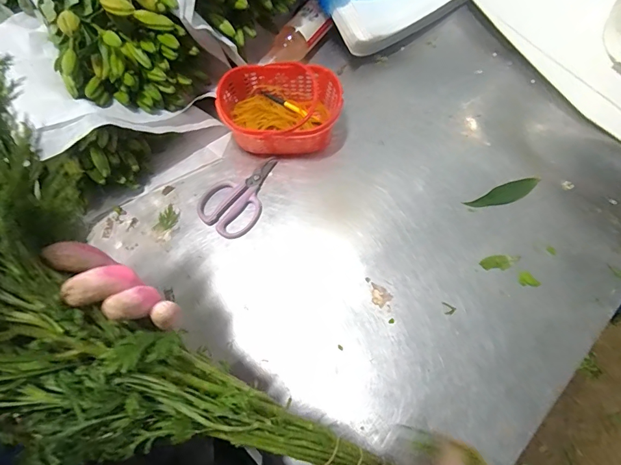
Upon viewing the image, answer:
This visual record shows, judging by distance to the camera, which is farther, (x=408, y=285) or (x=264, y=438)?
(x=408, y=285)

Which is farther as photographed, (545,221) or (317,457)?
(545,221)

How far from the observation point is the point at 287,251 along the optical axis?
66.0 cm

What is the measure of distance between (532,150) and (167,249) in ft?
2.101

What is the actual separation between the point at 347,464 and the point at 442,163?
498mm

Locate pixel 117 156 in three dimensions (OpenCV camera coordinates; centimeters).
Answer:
(-30.0, -11.8, 63.4)

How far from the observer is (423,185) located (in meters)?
0.688

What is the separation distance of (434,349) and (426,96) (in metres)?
0.436

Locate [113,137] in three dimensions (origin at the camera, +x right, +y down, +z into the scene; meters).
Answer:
(-0.300, -0.145, 0.622)

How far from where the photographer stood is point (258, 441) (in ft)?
1.110

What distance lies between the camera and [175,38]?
59.1 centimetres

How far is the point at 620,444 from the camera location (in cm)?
115.8

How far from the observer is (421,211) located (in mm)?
676

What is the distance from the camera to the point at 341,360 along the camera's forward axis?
1.948 ft

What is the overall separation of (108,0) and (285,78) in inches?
10.94

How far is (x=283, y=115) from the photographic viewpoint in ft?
2.307

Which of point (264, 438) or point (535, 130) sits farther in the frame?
point (535, 130)

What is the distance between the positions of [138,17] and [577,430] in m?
1.490

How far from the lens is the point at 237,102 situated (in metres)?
0.722

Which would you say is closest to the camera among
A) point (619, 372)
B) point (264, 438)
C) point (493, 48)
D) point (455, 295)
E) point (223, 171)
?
point (264, 438)

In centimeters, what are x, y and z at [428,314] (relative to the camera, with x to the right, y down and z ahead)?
(17.8, 12.3, 61.5)

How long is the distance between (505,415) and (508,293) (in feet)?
0.571

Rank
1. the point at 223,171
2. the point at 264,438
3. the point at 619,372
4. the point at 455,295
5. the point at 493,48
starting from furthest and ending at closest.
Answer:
the point at 619,372
the point at 493,48
the point at 223,171
the point at 455,295
the point at 264,438
